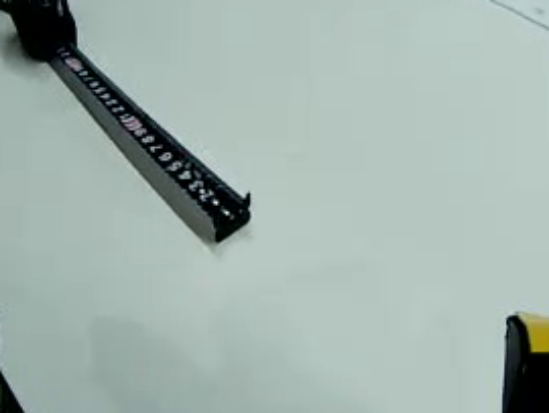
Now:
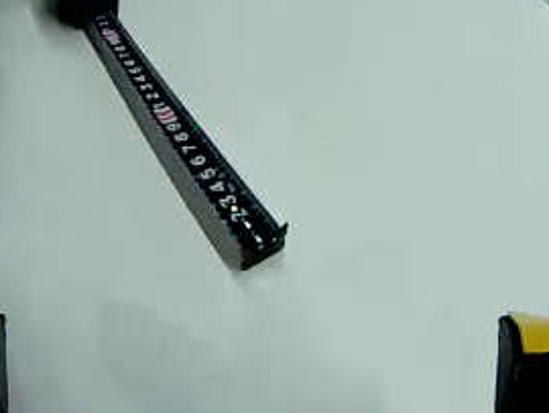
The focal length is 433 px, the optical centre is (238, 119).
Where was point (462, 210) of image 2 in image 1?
[407, 173]
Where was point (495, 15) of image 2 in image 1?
[421, 8]
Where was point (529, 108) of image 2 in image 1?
[460, 82]
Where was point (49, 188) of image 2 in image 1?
[35, 199]
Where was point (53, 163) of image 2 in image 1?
[35, 178]
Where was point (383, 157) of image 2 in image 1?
[329, 138]
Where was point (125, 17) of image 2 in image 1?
[83, 46]
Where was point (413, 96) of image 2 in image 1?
[350, 85]
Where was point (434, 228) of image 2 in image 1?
[383, 191]
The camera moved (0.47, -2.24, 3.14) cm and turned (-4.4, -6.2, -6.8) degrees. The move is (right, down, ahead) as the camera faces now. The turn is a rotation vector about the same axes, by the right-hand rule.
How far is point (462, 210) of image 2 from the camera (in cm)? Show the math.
Same point in image 1: (407, 173)
Lens distortion: too large to triangulate
Estimated depth ≈ 21.8 cm
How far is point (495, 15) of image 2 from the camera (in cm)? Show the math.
Same point in image 1: (421, 8)
Lens distortion: too large to triangulate
Estimated depth ≈ 36.2 cm
